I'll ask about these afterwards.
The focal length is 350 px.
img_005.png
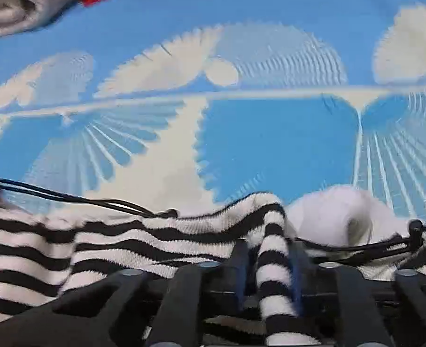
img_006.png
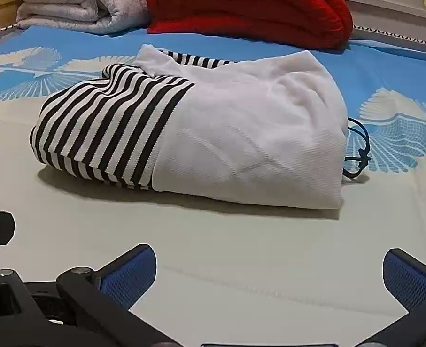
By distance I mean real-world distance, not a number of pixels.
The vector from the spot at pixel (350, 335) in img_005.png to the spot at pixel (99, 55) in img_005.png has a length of 20.4 inches.
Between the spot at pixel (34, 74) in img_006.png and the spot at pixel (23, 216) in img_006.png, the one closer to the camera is the spot at pixel (23, 216) in img_006.png.
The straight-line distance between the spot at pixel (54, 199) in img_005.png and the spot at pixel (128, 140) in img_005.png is 3.5 inches.
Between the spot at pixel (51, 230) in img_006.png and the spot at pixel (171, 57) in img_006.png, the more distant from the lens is the spot at pixel (171, 57) in img_006.png.
